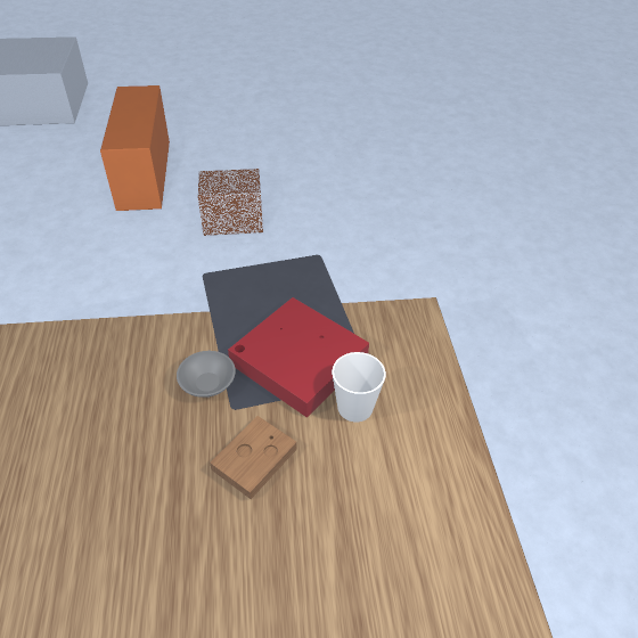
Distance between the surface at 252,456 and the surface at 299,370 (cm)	18
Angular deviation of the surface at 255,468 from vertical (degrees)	90
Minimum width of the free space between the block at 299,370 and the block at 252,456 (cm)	6
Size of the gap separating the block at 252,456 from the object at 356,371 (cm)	10
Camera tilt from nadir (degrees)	44
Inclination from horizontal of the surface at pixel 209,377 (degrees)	3
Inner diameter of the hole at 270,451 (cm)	2
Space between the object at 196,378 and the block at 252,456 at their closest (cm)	8
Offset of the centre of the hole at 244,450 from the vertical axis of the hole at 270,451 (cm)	4
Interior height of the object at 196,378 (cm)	3
